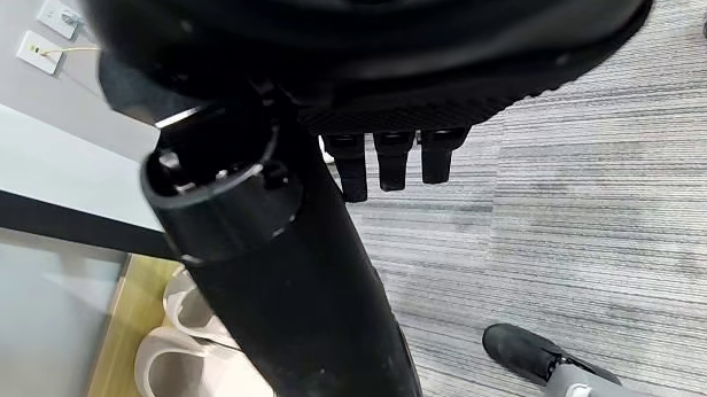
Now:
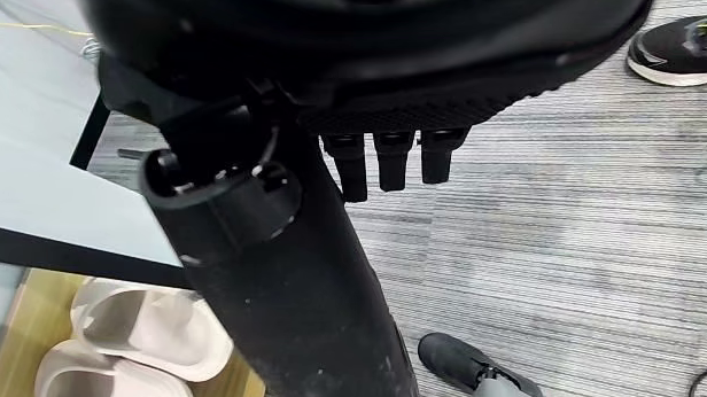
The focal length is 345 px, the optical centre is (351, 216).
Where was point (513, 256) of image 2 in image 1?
[585, 242]
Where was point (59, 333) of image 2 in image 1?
[153, 320]
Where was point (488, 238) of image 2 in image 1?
[555, 223]
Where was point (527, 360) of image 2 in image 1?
[604, 351]
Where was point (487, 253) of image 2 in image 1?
[555, 239]
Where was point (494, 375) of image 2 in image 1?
[567, 366]
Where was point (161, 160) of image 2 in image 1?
on the gripper
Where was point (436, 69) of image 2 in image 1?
on the gripper
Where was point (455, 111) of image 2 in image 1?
on the gripper
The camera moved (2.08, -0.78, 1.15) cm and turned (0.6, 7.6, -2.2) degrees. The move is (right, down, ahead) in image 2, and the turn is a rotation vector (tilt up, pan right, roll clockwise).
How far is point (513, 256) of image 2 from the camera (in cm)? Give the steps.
Match in image 1: (585, 242)
Lens distortion: small
With the camera's turn undone = (585, 242) rotated by (-0.6, -7.6, 2.2) degrees = (522, 251)
Parallax in x = 522 - 513 = 9 px, too small to triangulate
Estimated depth: about 59.4 cm
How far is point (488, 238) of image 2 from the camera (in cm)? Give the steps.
Match in image 1: (555, 223)
Lens distortion: small
With the camera's turn undone = (555, 223) rotated by (-0.6, -7.6, 2.2) degrees = (497, 233)
Parallax in x = 497 - 488 = 9 px, too small to triangulate
Estimated depth: about 61.5 cm
